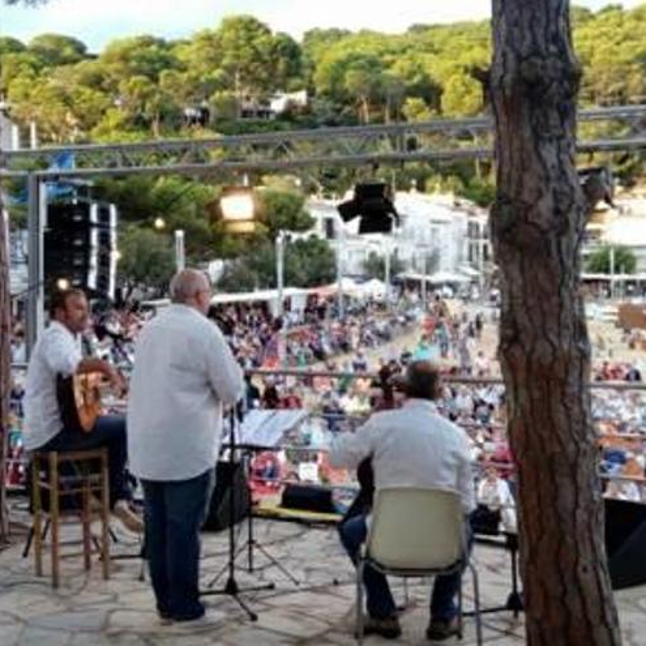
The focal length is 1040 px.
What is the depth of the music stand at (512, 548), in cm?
443.0
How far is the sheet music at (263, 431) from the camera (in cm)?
503.9
